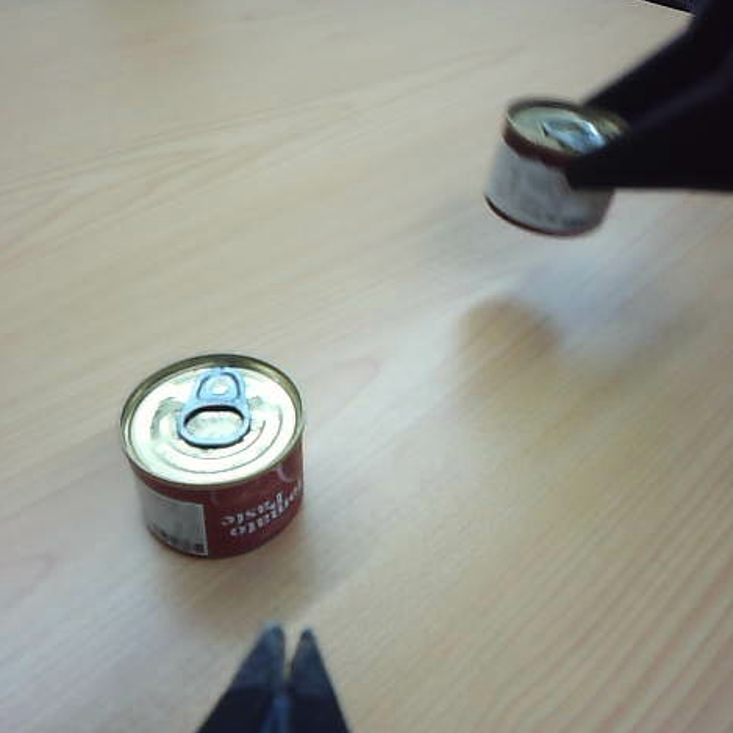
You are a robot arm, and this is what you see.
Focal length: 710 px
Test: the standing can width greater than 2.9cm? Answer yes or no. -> yes
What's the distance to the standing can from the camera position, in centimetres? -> 20.3cm
